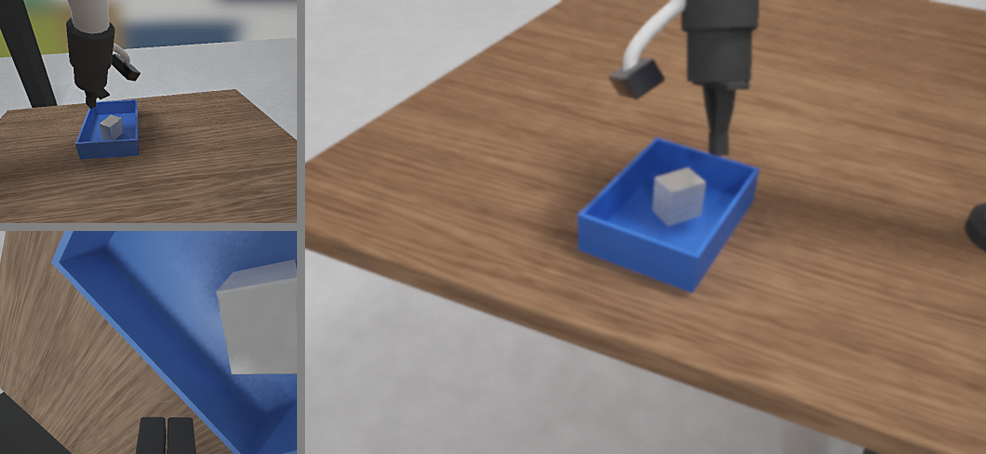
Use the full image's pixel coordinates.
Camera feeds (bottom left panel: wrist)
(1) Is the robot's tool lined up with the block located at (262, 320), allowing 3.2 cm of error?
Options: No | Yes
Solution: No
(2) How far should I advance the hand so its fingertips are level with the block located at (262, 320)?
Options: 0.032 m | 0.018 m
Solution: 0.032 m
